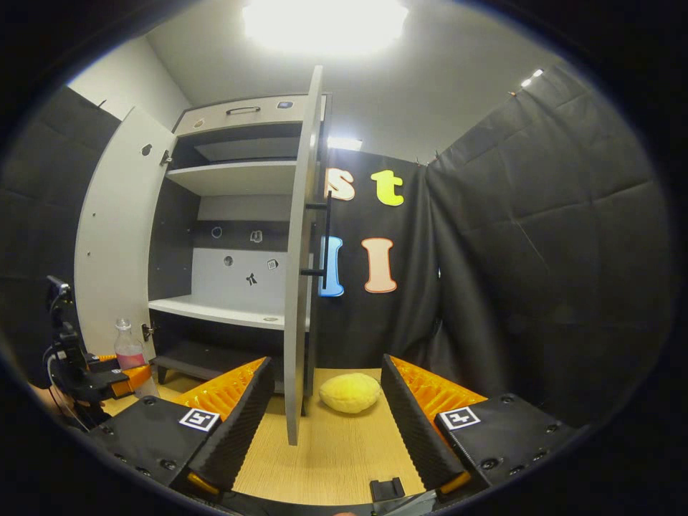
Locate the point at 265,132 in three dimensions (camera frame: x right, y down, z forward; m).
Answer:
(-0.270, -0.517, 0.673)

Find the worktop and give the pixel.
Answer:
(332, 444)

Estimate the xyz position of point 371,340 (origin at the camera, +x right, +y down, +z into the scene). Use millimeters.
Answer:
(140, 454, 1040)

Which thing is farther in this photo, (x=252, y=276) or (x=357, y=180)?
(x=357, y=180)

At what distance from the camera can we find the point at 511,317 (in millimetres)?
648

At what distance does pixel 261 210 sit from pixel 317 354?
0.789m

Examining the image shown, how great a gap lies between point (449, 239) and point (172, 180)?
127.0cm

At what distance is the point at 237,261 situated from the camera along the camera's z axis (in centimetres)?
85.5

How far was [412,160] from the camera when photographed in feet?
4.736

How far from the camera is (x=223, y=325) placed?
77.1 cm

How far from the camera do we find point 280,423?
1.515 feet

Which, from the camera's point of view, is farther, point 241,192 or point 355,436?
point 241,192

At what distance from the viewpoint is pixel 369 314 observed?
1.060m

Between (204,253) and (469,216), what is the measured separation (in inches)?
46.20

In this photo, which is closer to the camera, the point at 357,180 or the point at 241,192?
the point at 241,192

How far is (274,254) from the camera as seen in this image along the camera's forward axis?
882mm

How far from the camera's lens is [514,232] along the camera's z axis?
2.135ft

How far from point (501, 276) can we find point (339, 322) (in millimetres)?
743
